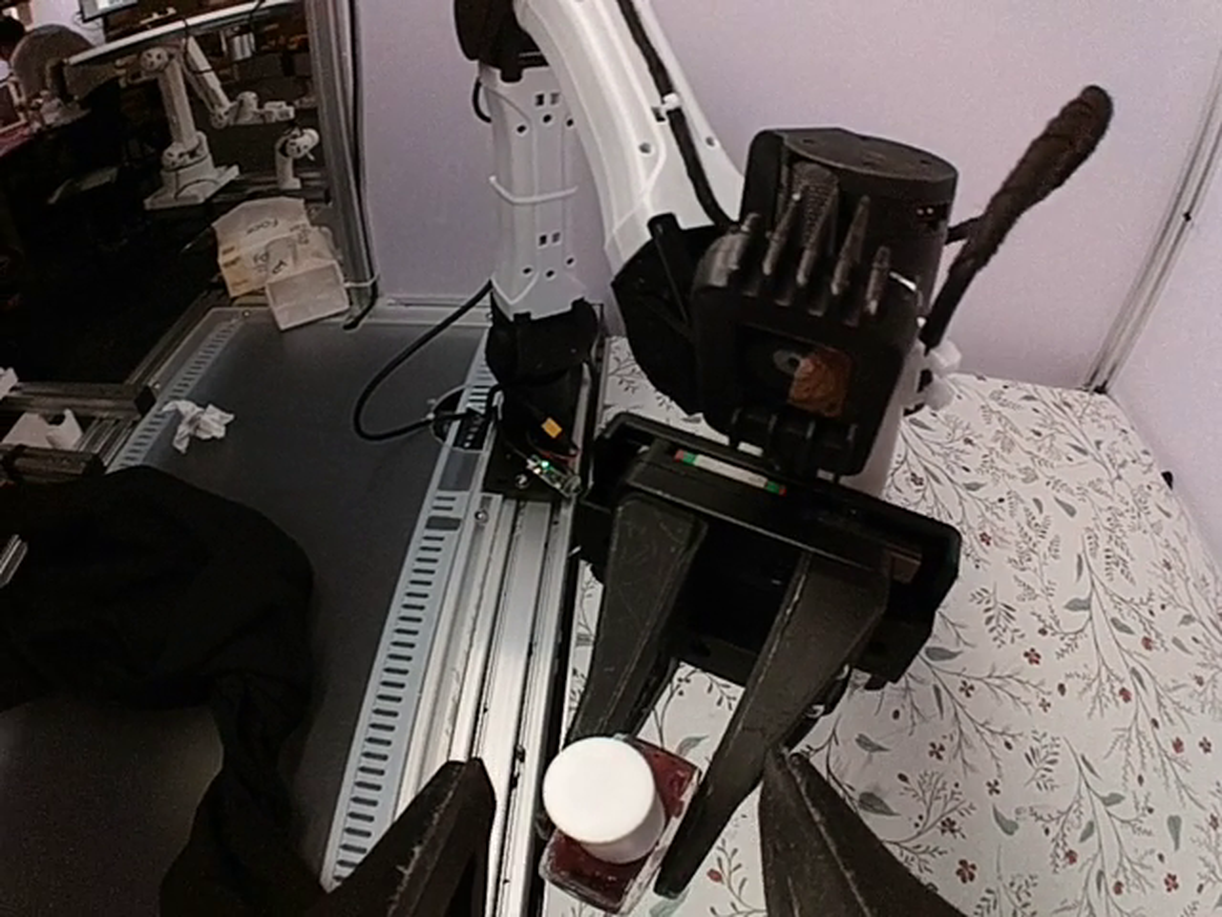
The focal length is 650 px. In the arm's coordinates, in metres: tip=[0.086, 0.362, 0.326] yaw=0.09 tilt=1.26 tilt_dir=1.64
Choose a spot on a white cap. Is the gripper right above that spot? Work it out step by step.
White cap: pixel (600, 793)
Where the gripper would land: (622, 787)
Gap right in the picture ≈ -0.003 m
Gap up in the picture ≈ -0.005 m
Picture right, in the arm's axes = (cos(yaw), sin(yaw)) = (cos(0.09), sin(0.09)) = (0.996, 0.090)
Picture up, in the arm's axes = (-sin(yaw), cos(yaw)) = (-0.090, 0.996)
Move = gap right * picture right + gap up * picture up = -0.003 * (0.996, 0.090) + (-0.005) * (-0.090, 0.996) = (-0.003, -0.005) m
Goal = tip + move = (0.086, 0.362) + (-0.003, -0.005) = (0.083, 0.357) m
Length of the move = sqrt((-0.003)^2 + (-0.005)^2) = 0.006 m
Lined up (within 0.02 m)? 0.006 < 0.02, so yes
